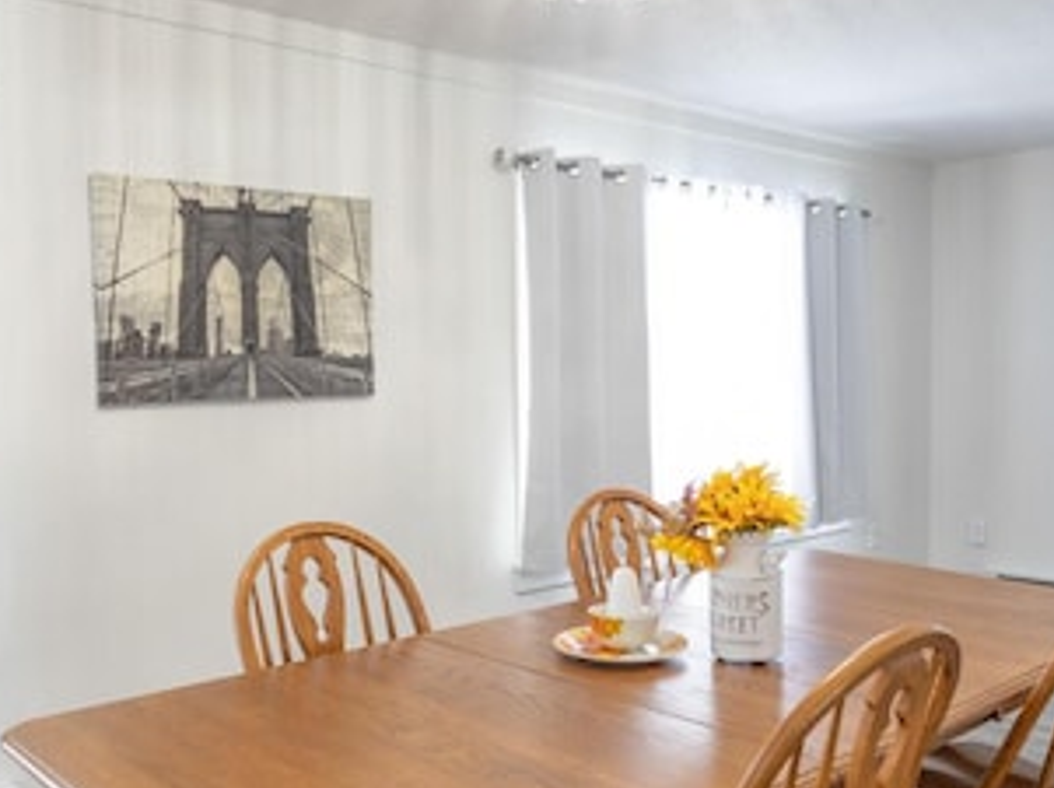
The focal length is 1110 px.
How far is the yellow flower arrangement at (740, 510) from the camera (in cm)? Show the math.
Endpoints: (655, 545), (789, 488)
True span ≈ 26.8 cm
Apparent span = √((789 - 655)² + (545 - 488)²) = 146 px
Distance from the camera = focal length × true span / apparent span = 1110 × 26.8 / 146 = 203.8 cm
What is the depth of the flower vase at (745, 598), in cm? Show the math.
Endpoints: (745, 533), (745, 665)
True span ≈ 24.5 cm
Apparent span = 665 - 533 = 132 px
Distance from the camera = focal length × true span / apparent span = 1110 × 24.5 / 132 = 206.0 cm
